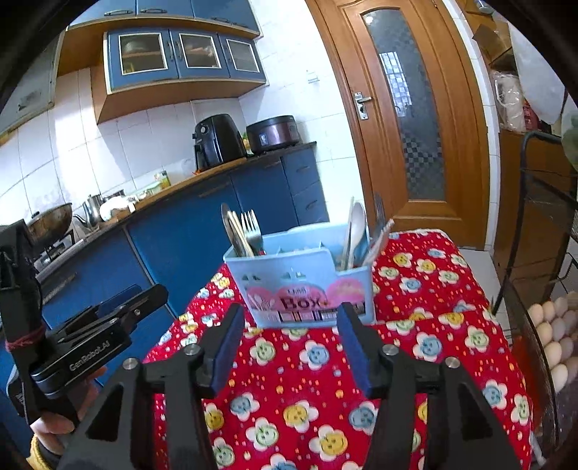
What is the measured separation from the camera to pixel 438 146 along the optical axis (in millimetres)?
969

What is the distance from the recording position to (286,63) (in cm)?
109.7

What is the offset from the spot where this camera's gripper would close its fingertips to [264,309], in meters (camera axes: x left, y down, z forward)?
(0.038, 0.048, 0.183)

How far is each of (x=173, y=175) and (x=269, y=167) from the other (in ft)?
1.850

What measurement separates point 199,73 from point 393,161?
121.4cm

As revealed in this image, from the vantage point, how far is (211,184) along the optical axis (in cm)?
76.0

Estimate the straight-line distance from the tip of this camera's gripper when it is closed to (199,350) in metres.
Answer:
0.067

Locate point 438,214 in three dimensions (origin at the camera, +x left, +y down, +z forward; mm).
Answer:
(-943, -230, 1170)

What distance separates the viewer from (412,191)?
47.31 inches

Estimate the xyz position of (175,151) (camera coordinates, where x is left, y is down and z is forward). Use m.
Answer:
(0.667, -0.582, 1.076)

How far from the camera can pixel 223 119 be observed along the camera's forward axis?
3.146 ft

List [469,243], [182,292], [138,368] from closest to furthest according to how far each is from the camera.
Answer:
[138,368]
[182,292]
[469,243]

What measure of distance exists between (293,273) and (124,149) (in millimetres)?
1164

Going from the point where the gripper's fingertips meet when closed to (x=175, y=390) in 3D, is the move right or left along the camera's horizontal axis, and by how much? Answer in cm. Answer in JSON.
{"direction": "left", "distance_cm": 3.7}

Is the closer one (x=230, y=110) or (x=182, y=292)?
(x=182, y=292)

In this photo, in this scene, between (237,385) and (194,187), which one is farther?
(194,187)

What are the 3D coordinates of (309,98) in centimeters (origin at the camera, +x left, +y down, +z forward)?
(-12.6, -99.6, 119.4)

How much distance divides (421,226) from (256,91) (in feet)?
4.956

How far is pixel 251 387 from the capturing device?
0.808 ft

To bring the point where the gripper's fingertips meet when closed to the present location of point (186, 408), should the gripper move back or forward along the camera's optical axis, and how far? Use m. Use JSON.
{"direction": "back", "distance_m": 0.082}

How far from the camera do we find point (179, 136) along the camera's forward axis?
3.545 feet

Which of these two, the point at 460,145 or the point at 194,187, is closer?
the point at 194,187

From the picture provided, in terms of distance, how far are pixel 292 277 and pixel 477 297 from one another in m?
0.294

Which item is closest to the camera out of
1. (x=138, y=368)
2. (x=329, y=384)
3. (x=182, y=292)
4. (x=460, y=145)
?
(x=138, y=368)

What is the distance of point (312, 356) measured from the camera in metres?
0.266

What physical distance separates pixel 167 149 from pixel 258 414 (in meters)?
1.310

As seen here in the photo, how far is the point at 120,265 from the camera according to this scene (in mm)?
507
